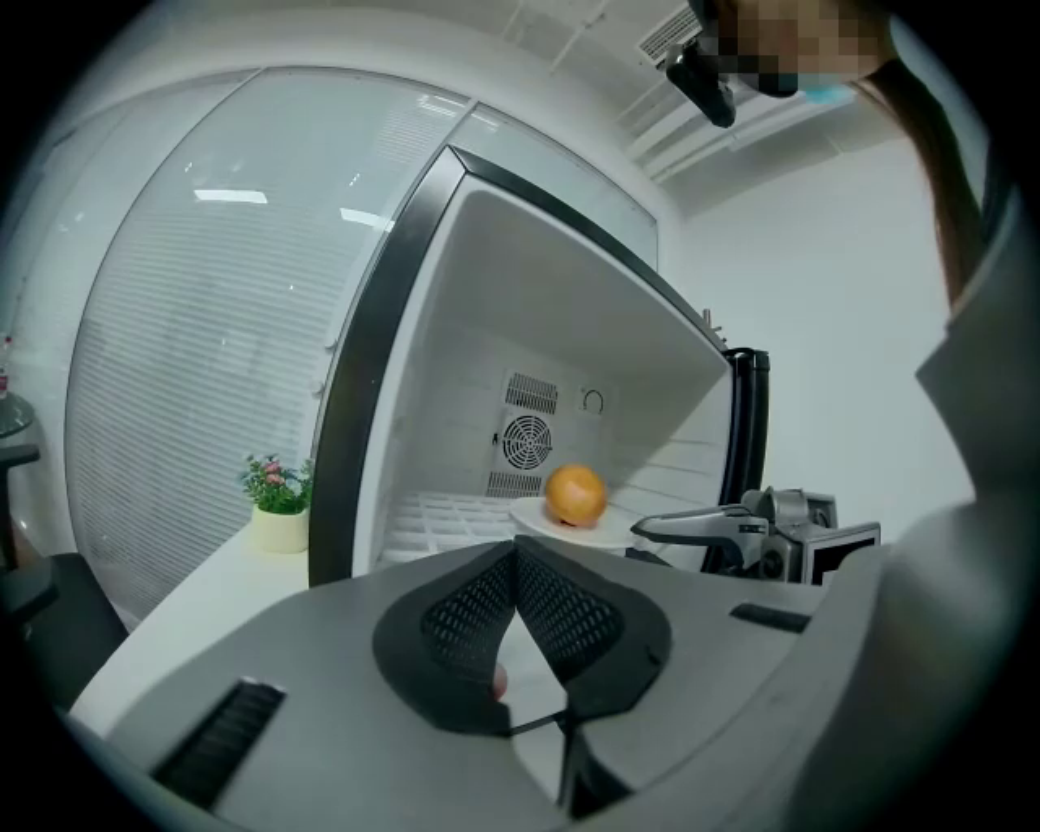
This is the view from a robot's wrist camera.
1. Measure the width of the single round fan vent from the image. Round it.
Approximately 8 cm.
